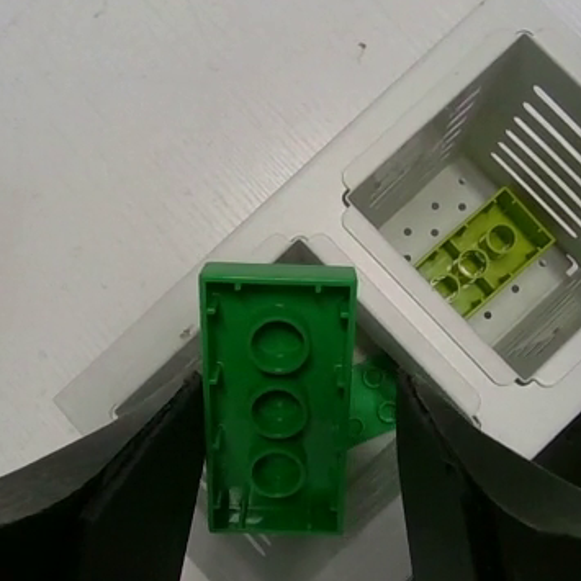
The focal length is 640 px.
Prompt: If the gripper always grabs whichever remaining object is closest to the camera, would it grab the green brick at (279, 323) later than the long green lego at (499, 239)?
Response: No

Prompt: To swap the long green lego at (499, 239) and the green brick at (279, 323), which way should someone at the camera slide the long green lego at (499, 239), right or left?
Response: Left

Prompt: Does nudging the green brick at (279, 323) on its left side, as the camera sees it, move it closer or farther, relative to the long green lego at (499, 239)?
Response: Closer

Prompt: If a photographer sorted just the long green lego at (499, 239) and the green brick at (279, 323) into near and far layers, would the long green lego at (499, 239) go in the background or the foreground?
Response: The background

